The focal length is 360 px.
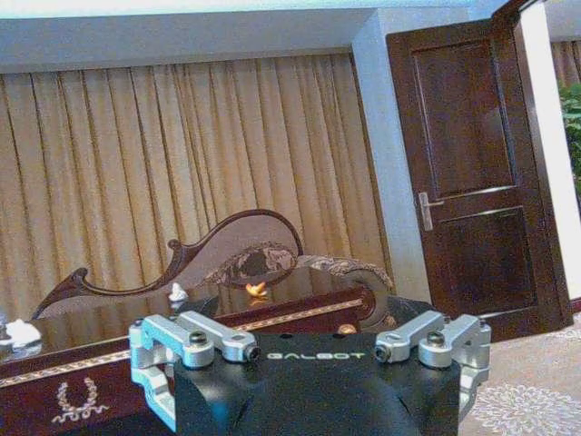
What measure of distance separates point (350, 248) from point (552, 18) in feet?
8.66

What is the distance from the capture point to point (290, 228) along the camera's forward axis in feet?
7.92

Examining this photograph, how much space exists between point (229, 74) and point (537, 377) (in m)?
2.89

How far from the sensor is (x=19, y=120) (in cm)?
255.0

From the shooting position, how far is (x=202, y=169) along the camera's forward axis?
9.301ft

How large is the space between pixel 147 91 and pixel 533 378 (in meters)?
3.09

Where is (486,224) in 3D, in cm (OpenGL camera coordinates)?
(124.5, -2.7, -221.2)

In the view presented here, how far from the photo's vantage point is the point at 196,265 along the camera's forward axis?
224.7cm

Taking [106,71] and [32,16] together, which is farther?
[106,71]

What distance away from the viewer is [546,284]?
2224 mm

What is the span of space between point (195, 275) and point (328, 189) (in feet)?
4.57

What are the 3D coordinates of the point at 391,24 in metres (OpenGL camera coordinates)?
(0.698, 1.307, -2.357)

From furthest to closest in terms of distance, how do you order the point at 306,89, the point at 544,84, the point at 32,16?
the point at 306,89 → the point at 544,84 → the point at 32,16

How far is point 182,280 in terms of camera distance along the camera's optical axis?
2.21 metres

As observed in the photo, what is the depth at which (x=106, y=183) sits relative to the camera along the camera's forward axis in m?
2.66

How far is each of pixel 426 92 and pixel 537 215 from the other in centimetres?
104.8

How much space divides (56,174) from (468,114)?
2.88m

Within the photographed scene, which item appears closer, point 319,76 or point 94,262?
point 94,262

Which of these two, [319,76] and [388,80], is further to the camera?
[319,76]

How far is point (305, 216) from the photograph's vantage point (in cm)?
301.4

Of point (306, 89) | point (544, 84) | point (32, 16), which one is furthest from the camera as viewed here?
point (306, 89)

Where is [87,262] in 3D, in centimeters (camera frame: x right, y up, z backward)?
(-146.7, -30.6, -259.4)

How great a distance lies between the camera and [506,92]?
2.23 metres
